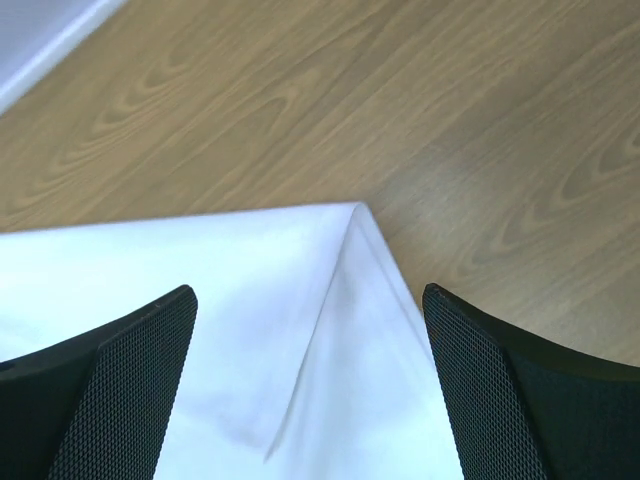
Q1. Let me know the depth of point (x=465, y=348). Measure in inches. Round it.
A1. Somewhere near 4 inches.

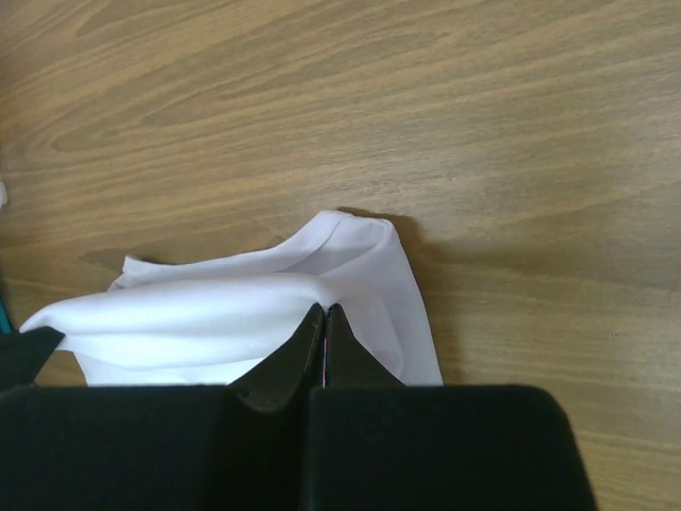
Q2. Let me know the depth of point (x=39, y=27). Measure in inches. Round it.
A2. Somewhere near 12 inches.

